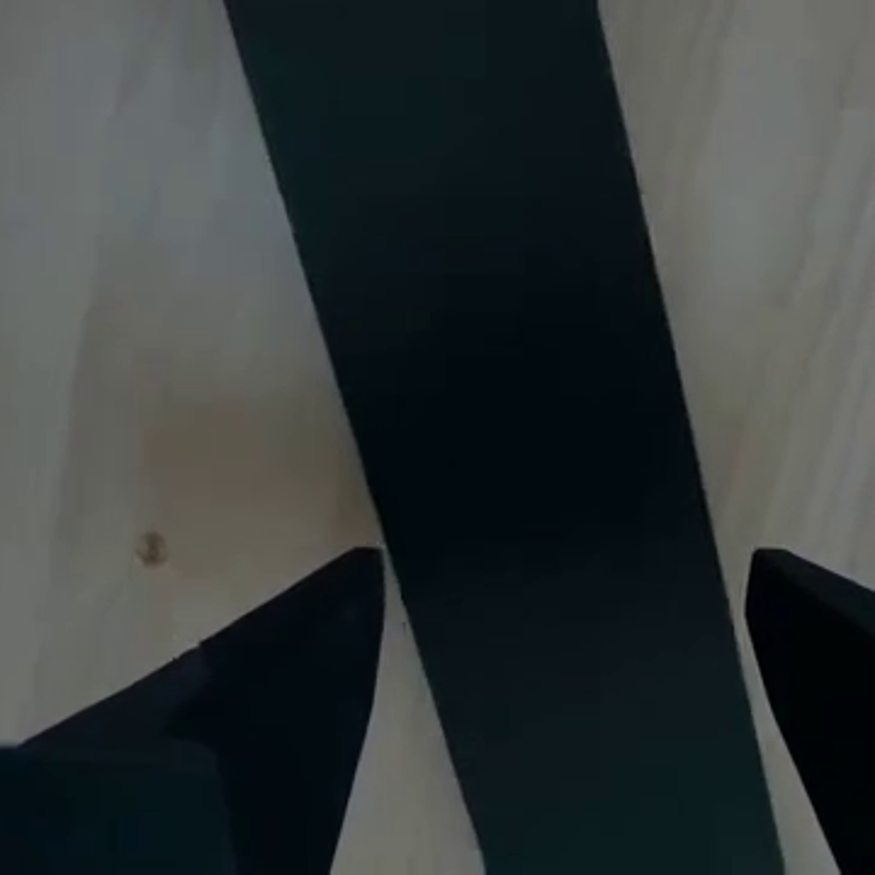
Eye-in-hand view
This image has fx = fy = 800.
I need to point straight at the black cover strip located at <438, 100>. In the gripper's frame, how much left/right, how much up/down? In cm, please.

It's 1.8 centimeters to the left and 6.2 centimeters up in the gripper's frame.

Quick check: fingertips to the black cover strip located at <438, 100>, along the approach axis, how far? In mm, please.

Roughly 32 millimeters.

